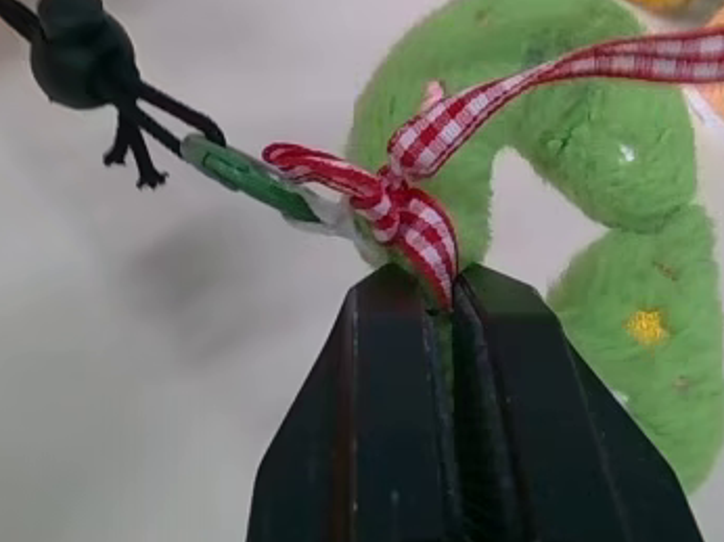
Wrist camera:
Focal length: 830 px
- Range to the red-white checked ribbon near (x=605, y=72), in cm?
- 9.8 cm.
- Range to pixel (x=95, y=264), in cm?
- 17.9 cm.
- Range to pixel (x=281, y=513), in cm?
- 6.4 cm.
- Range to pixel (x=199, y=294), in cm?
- 18.9 cm.
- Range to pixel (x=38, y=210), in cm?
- 17.8 cm.
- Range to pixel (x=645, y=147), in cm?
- 11.1 cm.
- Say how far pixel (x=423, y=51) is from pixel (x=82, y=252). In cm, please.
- 10.2 cm.
